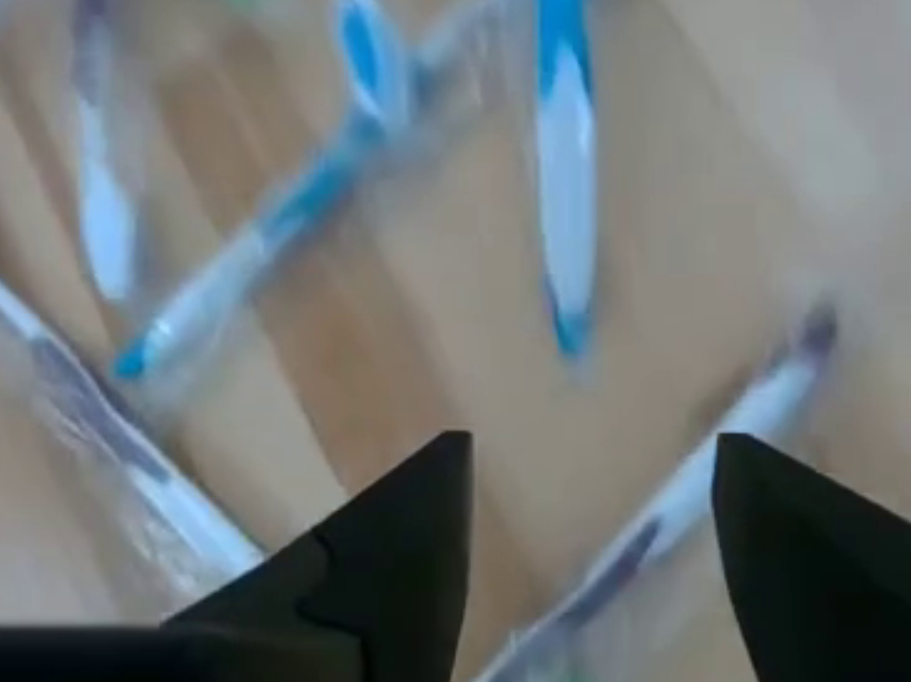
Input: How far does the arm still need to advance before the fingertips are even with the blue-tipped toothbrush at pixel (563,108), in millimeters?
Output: 98mm.
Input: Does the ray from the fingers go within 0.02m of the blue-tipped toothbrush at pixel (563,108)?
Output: No.
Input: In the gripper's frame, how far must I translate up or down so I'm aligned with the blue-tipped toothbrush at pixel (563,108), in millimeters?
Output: Up: 37mm.
